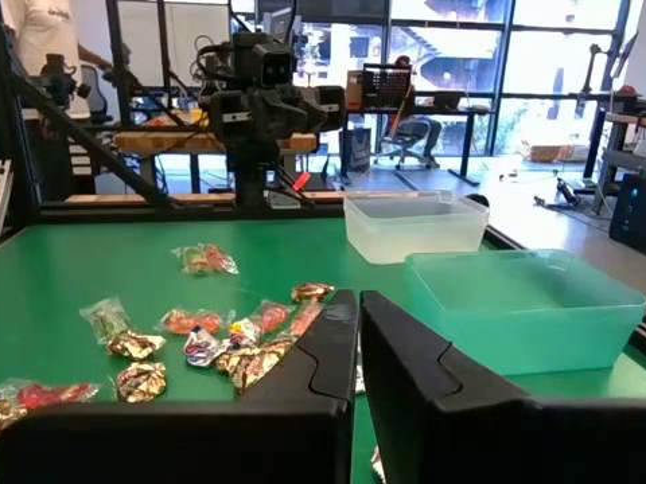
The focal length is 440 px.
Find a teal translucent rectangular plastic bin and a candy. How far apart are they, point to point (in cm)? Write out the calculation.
Teal translucent rectangular plastic bin: pixel (508, 321), depth: about 34.4 cm
Candy: pixel (140, 381), depth: about 33.3 cm
Offset in the image plane: about 28.7 cm
Depth offset = 34.4 - 33.3 = 1.1 cm
Total distance = sqrt(offset in the image plane^2 + depth offset^2) = sqrt(28.7^2 + 1.1^2) = 28.7 cm
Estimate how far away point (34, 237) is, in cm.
64.7
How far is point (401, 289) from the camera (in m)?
0.519
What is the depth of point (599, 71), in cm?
370.9
